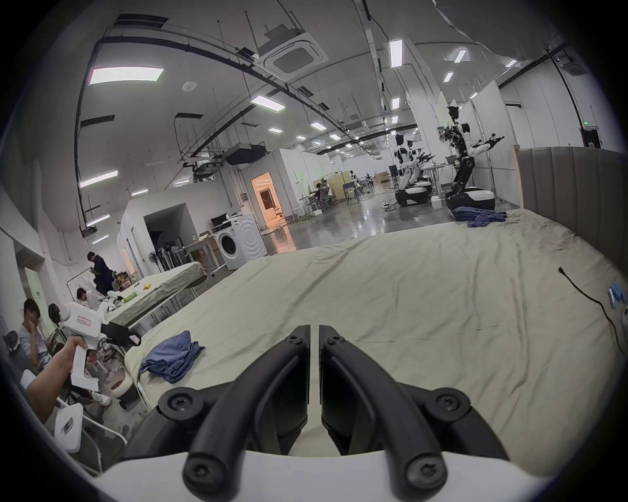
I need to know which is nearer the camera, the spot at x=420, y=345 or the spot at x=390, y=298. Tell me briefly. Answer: Closer: the spot at x=420, y=345
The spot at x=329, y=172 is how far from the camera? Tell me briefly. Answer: Its depth is about 749 cm.
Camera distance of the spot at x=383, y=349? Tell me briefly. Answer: About 32 cm from the camera.
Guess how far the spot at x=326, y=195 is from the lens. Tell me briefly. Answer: 727 cm.
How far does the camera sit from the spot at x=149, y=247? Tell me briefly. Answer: The depth is 500 cm.
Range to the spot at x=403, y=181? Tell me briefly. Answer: Around 365 cm.
